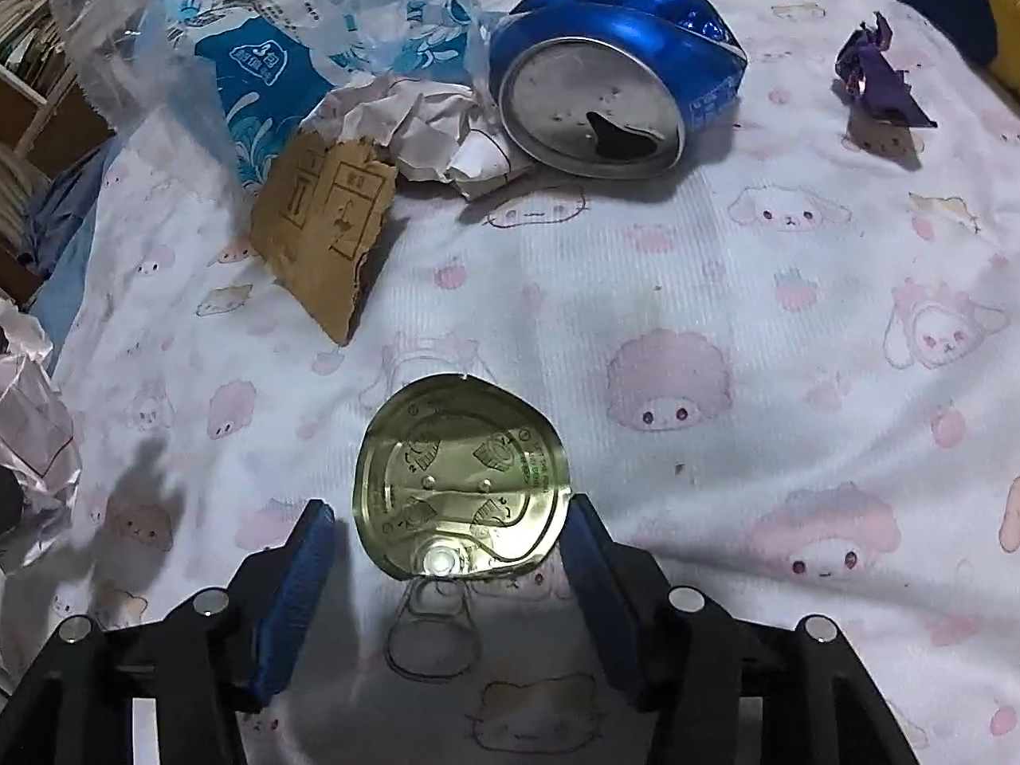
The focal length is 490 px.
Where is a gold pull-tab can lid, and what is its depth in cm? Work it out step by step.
Location: (462, 475)
Edges: (355, 478), (569, 474)
Span in the image = √((569 − 355)² + (478 − 474)²) = 214 px
True span ≈ 5.1 cm
Distance = focal length × true span ÷ span in the image = 490 × 5.1 ÷ 214 = 11.7 cm
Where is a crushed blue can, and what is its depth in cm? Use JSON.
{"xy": [613, 80], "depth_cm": 10.1}
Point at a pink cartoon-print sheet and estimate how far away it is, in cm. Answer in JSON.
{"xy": [805, 319], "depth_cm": 9.0}
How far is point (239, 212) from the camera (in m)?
0.24
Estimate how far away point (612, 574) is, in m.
0.08
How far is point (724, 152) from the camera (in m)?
0.12
